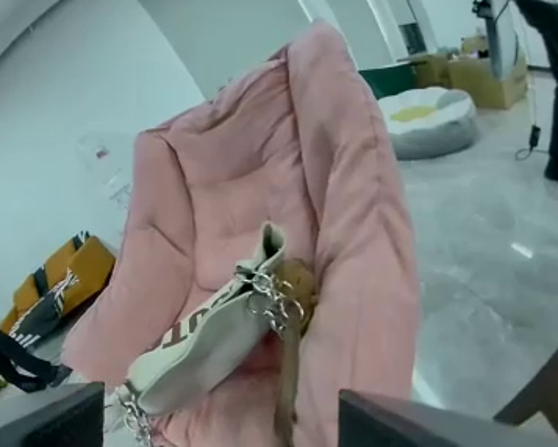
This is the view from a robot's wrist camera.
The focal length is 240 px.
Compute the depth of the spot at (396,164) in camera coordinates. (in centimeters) 30.7 cm
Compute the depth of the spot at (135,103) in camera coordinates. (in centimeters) 194.6 cm
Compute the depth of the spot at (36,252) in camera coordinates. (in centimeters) 180.9 cm
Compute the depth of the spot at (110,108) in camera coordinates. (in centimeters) 185.2 cm
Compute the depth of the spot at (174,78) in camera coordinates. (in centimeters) 203.8 cm
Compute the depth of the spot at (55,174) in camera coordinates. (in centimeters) 175.4 cm
